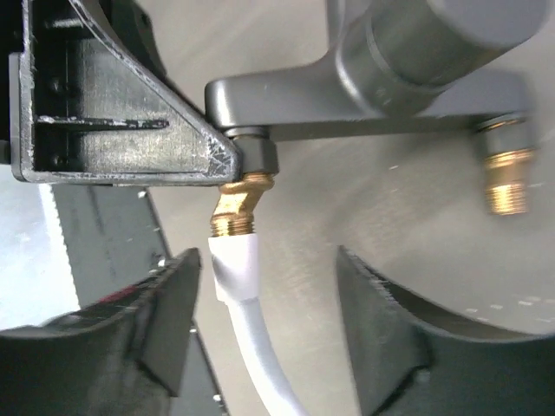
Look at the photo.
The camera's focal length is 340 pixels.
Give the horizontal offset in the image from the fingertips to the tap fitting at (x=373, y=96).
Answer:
4.3 centimetres to the right.
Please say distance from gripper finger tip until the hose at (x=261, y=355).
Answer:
4.3 centimetres.
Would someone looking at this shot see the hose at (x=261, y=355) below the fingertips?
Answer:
Yes.
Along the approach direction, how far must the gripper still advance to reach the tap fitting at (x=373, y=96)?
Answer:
4.4 centimetres.
